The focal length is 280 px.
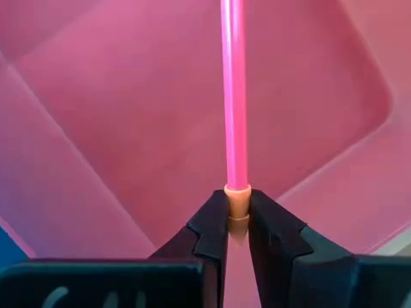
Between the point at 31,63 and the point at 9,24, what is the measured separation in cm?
2.1

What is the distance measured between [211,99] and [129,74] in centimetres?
4.7

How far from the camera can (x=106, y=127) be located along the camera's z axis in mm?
155

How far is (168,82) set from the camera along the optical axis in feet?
0.504

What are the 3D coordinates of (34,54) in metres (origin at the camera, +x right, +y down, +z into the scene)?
(-0.090, -0.052, 0.148)

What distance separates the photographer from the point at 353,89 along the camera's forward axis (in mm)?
159

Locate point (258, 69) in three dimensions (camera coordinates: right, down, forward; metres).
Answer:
(0.030, -0.048, 0.155)

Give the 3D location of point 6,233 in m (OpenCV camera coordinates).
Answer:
(-0.113, 0.045, 0.159)

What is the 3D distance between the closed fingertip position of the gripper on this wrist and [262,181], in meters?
0.059

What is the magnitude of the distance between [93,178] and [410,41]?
19.6 centimetres

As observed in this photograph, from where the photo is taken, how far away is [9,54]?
0.148 metres

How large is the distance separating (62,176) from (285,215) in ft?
0.420

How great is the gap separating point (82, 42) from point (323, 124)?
14.2cm

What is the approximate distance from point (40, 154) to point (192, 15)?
112 mm

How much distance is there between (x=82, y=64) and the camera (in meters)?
0.150

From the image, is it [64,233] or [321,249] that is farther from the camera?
[64,233]

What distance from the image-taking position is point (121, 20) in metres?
0.148

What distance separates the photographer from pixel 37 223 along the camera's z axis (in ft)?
0.518

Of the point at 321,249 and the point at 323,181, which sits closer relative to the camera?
the point at 321,249

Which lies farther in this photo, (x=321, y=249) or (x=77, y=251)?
(x=77, y=251)

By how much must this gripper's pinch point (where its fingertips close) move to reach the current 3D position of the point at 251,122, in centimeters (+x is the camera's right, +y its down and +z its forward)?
(1.2, -3.8, 5.0)

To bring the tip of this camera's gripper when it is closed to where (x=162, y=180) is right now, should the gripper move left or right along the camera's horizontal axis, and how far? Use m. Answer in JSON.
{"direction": "left", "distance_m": 0.039}

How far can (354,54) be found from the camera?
0.156 metres

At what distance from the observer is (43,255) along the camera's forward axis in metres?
0.159

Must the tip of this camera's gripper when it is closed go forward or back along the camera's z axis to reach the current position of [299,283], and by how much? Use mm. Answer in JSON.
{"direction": "back", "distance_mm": 51}
